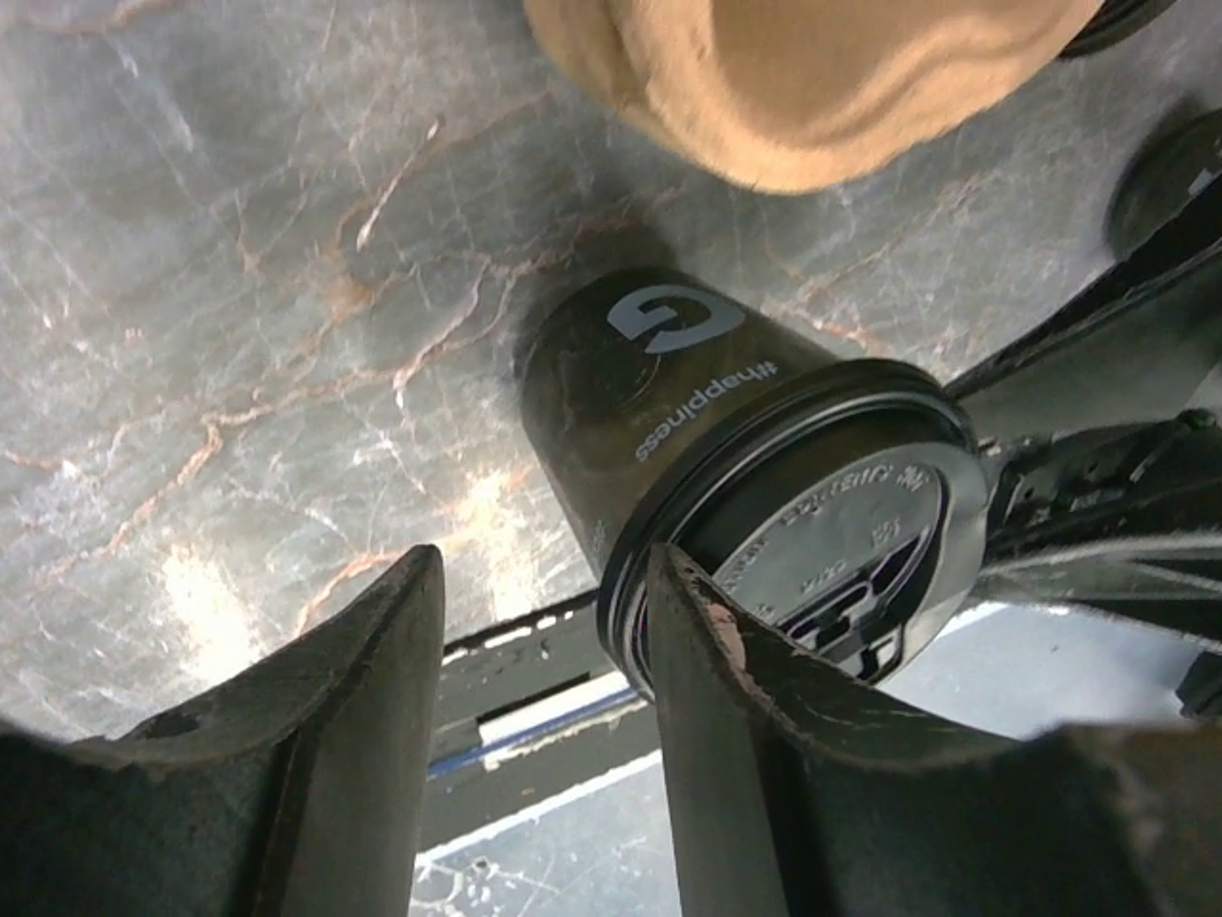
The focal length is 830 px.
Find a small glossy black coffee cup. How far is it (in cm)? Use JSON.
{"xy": [757, 449], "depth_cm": 15.0}
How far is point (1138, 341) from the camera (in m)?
0.178
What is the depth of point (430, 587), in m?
0.132
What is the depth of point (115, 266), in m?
0.175
